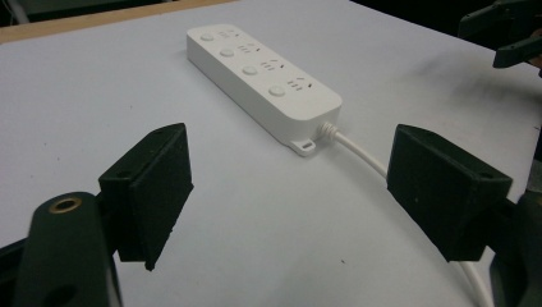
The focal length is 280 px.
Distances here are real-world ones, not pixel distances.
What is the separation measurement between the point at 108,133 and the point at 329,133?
189 millimetres

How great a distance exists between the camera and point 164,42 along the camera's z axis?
365 millimetres

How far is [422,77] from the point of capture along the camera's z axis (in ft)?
1.251

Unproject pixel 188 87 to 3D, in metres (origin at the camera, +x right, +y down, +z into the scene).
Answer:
(-0.089, -0.071, 0.299)

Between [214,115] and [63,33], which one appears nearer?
[214,115]

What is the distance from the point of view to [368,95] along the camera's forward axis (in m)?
0.331

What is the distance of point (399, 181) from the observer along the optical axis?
0.101 m

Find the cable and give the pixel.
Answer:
(364, 154)

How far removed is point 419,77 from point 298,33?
19.2 centimetres

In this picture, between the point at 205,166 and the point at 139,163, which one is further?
the point at 205,166

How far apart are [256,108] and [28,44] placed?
293 millimetres

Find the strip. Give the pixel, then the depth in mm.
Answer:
(263,81), 266 mm

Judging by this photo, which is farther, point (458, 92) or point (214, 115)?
point (458, 92)

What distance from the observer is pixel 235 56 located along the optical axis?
0.294m

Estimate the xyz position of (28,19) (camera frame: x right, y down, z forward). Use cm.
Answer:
(-114.1, -63.0, 129.9)

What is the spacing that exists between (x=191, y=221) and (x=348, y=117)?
19.2cm

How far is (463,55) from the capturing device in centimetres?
45.5

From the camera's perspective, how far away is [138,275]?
0.157 m

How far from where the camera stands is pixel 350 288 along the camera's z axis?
16.6cm
